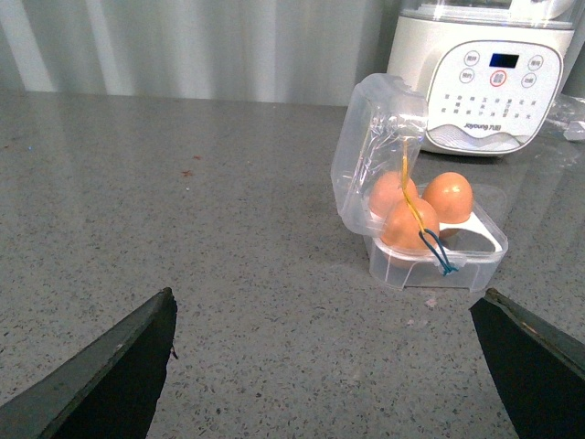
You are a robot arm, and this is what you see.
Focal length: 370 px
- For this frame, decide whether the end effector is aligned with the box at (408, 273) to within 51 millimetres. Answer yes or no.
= No.
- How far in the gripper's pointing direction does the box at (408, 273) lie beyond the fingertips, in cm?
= 13.5
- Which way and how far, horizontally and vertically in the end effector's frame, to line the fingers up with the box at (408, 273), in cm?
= right by 7.6; down by 9.4
